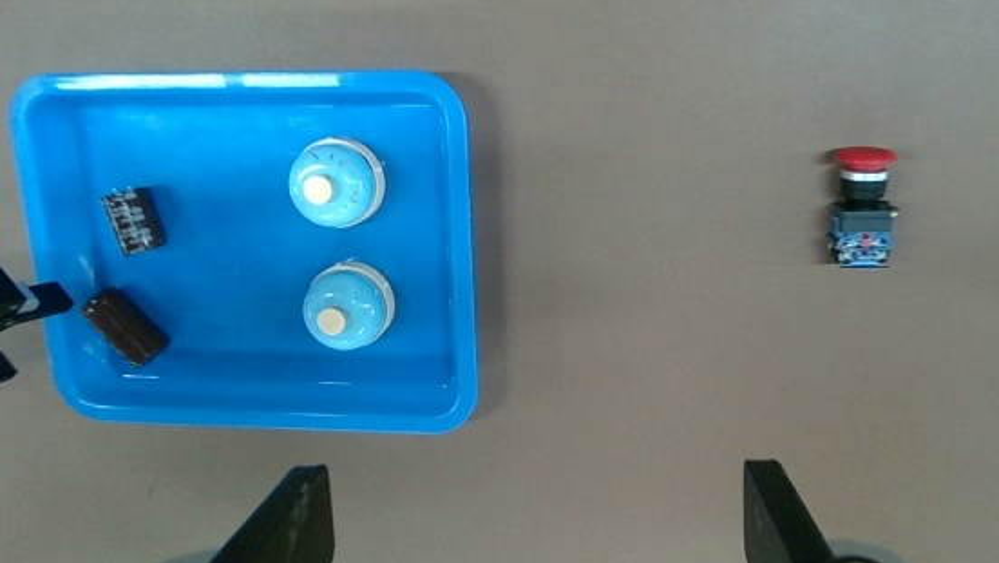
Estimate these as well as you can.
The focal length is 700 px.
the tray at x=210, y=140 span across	32 cm
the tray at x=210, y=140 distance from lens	51 cm
